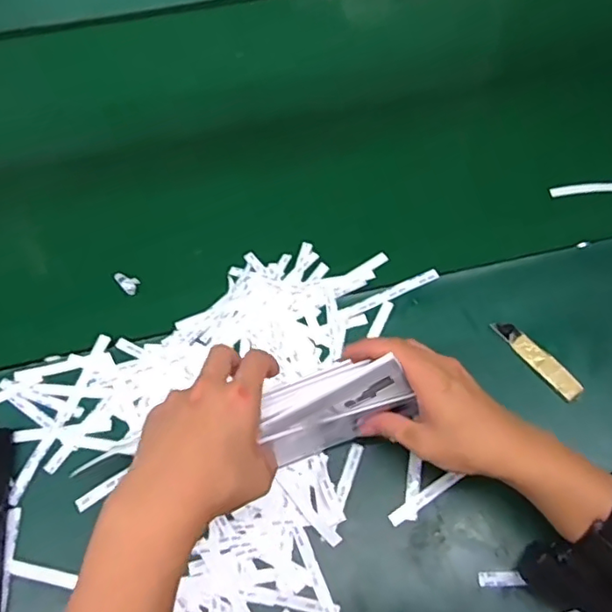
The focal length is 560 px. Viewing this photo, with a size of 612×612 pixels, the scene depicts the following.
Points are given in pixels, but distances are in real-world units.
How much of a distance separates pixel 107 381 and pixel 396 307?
11.64 inches

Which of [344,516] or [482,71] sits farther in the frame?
[482,71]

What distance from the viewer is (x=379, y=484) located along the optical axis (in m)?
0.50

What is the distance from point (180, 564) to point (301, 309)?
30.1 cm

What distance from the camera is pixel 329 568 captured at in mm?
472

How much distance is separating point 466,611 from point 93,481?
1.143 ft

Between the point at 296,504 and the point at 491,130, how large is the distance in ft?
2.81

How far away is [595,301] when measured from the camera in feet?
1.85

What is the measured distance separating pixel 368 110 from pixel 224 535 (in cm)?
90.4

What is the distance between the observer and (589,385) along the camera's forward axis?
0.53 m

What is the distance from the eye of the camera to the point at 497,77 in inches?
39.89

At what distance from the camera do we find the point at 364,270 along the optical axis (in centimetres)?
60.9

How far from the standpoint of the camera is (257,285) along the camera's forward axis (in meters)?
0.60

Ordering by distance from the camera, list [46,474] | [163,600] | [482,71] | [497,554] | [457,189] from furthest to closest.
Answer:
[457,189]
[482,71]
[46,474]
[497,554]
[163,600]

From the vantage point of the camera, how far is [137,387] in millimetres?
559

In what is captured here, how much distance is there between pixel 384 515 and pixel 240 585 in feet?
0.44

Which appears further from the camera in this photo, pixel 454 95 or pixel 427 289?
pixel 454 95

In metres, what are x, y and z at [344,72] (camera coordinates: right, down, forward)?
(0.077, -0.454, 1.110)

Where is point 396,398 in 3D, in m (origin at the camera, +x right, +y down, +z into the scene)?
(0.073, 0.074, 0.443)

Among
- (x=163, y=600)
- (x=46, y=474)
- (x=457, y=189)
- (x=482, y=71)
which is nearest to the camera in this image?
(x=163, y=600)

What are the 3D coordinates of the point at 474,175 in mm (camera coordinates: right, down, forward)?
(346, -265, 1129)

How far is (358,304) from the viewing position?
58.1 cm

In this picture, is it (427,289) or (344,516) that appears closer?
(344,516)
